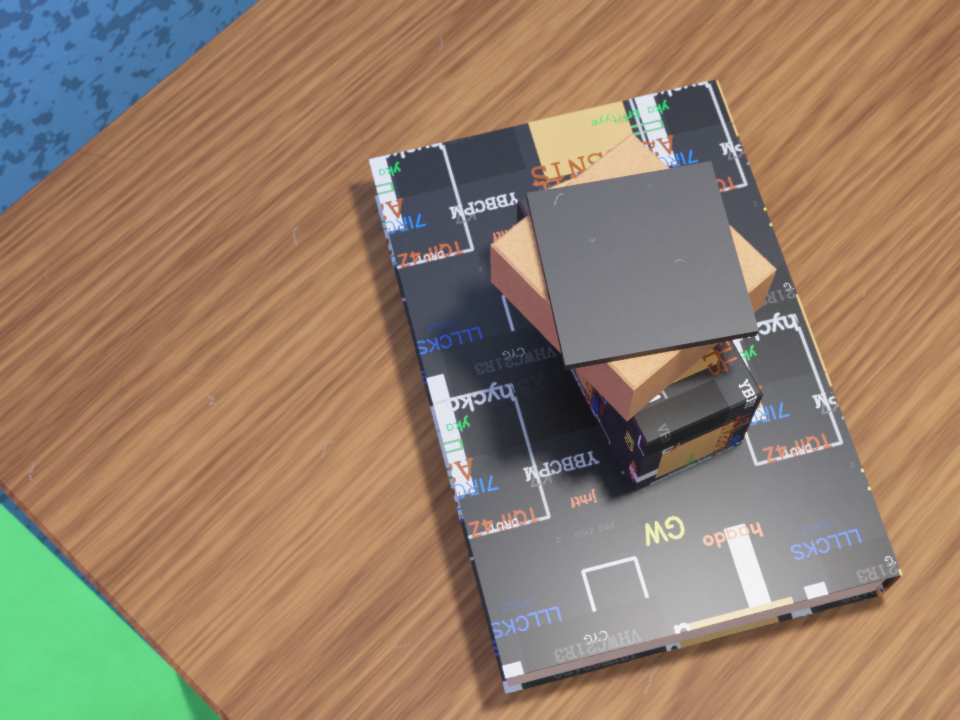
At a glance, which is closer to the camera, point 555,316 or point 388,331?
point 555,316

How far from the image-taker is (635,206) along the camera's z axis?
455 millimetres

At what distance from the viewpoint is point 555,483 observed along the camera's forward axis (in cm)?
50.5

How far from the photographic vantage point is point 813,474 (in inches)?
19.86

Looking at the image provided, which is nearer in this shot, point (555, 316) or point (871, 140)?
point (555, 316)

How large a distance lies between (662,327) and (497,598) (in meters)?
0.11

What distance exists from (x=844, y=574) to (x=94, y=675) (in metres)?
1.07

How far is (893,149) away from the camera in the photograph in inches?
22.99

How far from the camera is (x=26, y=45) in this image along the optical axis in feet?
2.07

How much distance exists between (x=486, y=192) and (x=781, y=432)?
13.5cm

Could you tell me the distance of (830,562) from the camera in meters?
0.49

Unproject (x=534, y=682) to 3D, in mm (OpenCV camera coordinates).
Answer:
(18, 108, 507)

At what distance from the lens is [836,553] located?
0.49 m

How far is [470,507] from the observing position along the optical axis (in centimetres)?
50.2

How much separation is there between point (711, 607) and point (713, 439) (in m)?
0.05

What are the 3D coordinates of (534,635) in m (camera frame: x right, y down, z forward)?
(0.017, 0.088, 0.485)

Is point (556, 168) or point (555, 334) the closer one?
point (555, 334)
